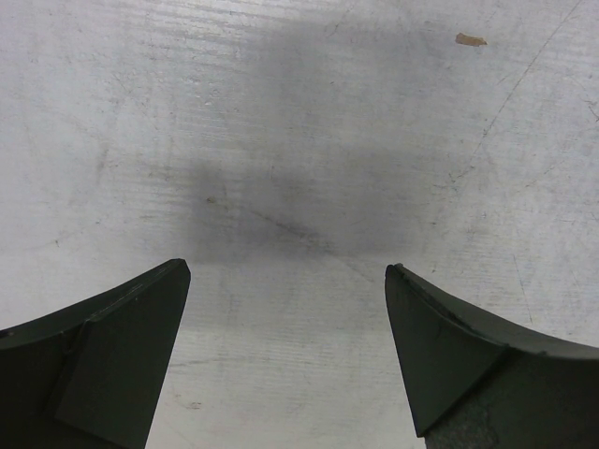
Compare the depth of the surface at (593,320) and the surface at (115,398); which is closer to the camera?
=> surface at (115,398)
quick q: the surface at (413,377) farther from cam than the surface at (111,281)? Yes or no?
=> No
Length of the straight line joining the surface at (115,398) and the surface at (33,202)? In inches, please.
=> 4.5
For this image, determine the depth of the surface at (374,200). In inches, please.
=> 6.6
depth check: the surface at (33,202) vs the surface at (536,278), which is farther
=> surface at (536,278)
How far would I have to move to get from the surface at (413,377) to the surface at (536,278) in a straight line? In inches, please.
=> 4.7
